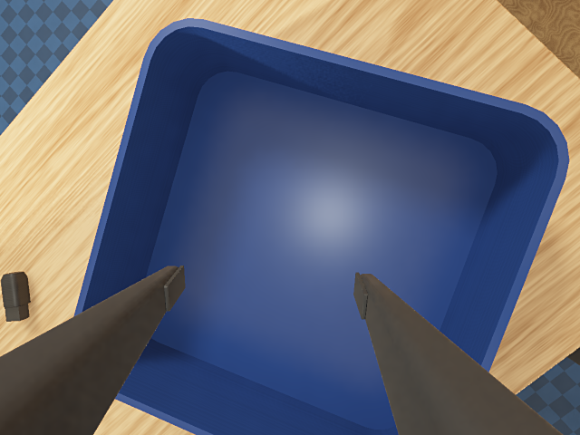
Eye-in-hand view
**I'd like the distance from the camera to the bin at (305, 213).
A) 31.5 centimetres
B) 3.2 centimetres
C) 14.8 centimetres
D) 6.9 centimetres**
A) 31.5 centimetres

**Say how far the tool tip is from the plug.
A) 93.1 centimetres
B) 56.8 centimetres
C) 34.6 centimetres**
C) 34.6 centimetres

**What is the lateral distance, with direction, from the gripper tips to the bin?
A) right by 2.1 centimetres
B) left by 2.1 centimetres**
A) right by 2.1 centimetres

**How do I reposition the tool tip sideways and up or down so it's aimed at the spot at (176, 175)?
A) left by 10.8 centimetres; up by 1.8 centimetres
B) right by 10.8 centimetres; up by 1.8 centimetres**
A) left by 10.8 centimetres; up by 1.8 centimetres

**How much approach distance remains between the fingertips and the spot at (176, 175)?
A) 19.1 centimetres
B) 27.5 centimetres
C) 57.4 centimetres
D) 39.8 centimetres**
A) 19.1 centimetres

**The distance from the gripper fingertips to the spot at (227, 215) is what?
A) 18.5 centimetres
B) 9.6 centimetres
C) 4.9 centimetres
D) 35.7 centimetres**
A) 18.5 centimetres

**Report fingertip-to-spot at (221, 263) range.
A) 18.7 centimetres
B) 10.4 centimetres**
A) 18.7 centimetres

